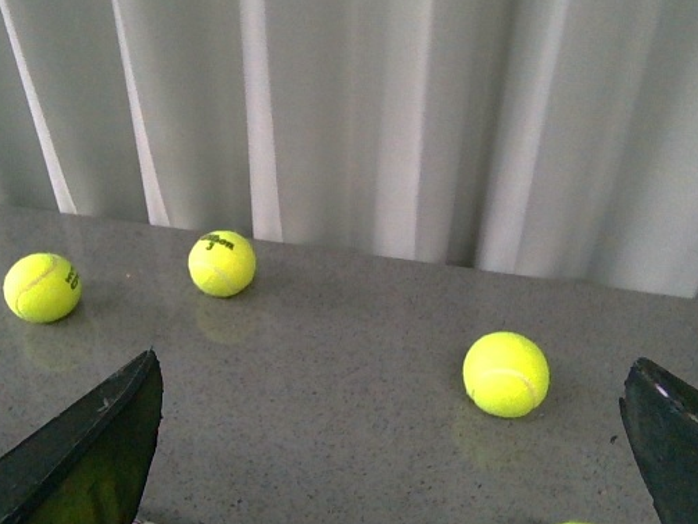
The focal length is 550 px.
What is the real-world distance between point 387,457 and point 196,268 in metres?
0.274

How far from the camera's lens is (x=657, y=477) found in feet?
0.301

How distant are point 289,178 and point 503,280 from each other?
0.900 ft

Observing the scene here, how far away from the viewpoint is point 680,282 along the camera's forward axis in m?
0.629

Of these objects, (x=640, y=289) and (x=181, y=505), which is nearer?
(x=181, y=505)

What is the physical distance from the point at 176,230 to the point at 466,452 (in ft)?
1.528

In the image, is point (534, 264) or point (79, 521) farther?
point (534, 264)

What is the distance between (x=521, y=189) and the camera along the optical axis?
597mm

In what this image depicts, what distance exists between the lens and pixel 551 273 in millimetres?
666

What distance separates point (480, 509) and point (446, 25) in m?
0.418

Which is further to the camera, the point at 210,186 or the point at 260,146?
the point at 210,186

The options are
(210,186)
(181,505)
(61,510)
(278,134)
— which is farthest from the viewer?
(210,186)

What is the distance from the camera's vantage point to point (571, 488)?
0.408 meters

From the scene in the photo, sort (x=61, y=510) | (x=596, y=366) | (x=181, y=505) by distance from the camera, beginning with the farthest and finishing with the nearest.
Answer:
(x=596, y=366)
(x=181, y=505)
(x=61, y=510)

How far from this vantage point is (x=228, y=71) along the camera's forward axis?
0.623 m

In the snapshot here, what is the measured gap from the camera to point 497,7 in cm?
53.3

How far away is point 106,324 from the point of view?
0.552 metres

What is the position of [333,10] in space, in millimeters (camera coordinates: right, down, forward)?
(-16, -259, 560)

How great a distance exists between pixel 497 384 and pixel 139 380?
383 mm

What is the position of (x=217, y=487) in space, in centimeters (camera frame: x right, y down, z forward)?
(-9.5, 16.2, 40.0)

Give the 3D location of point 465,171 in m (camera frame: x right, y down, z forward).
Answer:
(0.132, -0.103, 0.627)

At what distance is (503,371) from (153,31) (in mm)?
489

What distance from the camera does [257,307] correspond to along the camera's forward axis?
1.913ft
